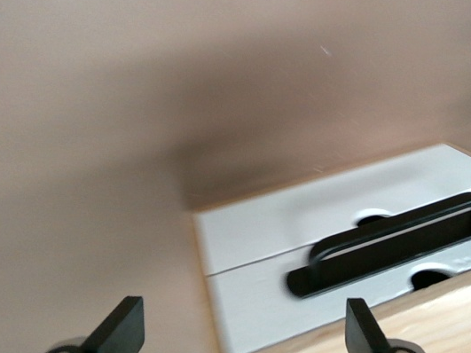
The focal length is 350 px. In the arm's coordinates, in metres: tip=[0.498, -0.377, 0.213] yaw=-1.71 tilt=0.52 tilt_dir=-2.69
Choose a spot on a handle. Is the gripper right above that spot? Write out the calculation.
Handle: at (399, 241)
Going straight down, the gripper lands at: (190, 133)
Offset right in the image ~ 0.144 m
Offset up in the image ~ -0.053 m
Image right, in the arm's axes = (cos(yaw), sin(yaw)) = (cos(-1.71), sin(-1.71)) = (-0.139, -0.990)
Image up, in the arm's axes = (-sin(yaw), cos(yaw)) = (0.990, -0.139)
Move = offset right * image right + offset up * image up = 0.144 * (-0.139, -0.990) + (-0.053) * (0.990, -0.139) = (-0.072, -0.135) m
Target = tip + move = (0.498, -0.377) + (-0.072, -0.135) = (0.426, -0.512) m
Length of the move = sqrt((-0.072)**2 + (-0.135)**2) = 0.153 m
Lined up (within 0.02 m)? 0.153 >= 0.02, so no
